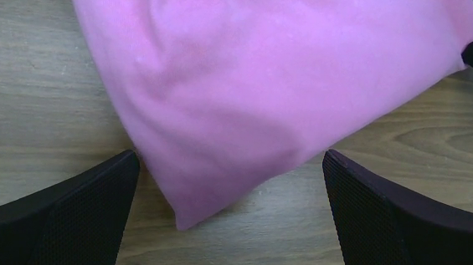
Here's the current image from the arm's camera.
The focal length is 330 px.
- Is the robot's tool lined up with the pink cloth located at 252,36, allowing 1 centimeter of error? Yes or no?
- no
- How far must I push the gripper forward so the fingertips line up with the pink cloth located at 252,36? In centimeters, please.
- Close to 4.9 centimeters.
